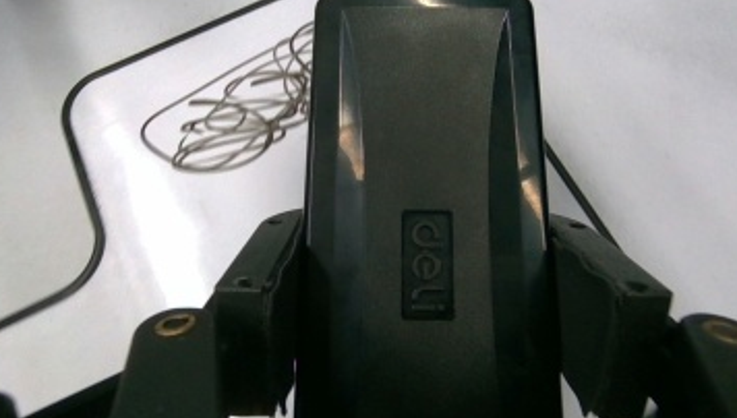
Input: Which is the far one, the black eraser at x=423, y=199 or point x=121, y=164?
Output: Probably point x=121, y=164.
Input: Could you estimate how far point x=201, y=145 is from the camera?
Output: Roughly 17.4 cm from the viewpoint.
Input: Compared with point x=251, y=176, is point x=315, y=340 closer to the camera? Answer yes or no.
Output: yes
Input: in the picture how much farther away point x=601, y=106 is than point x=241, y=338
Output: 11.2 cm.
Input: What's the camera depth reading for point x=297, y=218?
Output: Around 8.6 cm.
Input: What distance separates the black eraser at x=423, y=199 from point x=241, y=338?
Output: Around 3.7 cm.
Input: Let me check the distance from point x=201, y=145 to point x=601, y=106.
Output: About 15.5 cm.
